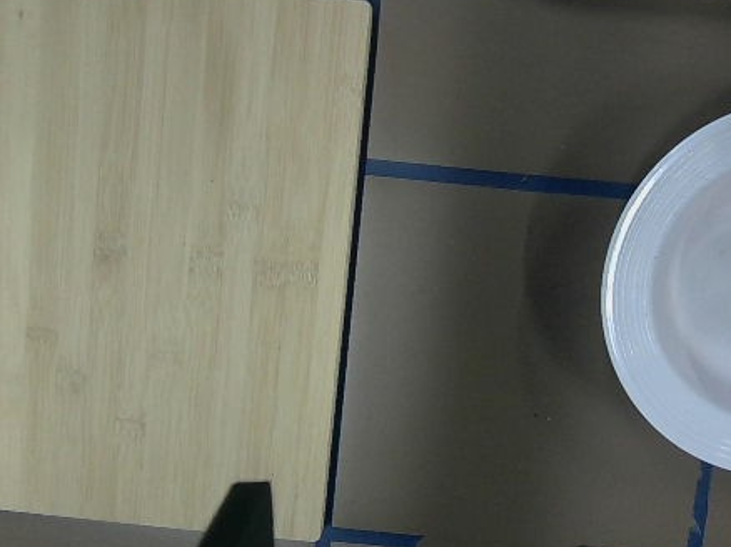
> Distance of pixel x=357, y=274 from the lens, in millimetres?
It's 477 millimeters away.
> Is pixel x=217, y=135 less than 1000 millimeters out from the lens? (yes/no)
Yes.
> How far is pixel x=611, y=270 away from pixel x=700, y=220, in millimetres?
About 64 millimeters apart.
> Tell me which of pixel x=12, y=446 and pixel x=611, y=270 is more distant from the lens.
Pixel x=12, y=446.
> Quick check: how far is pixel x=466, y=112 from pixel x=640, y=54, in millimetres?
Best guess: 108 millimeters.
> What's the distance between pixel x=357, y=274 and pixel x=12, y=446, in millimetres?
Somewhere around 239 millimeters.
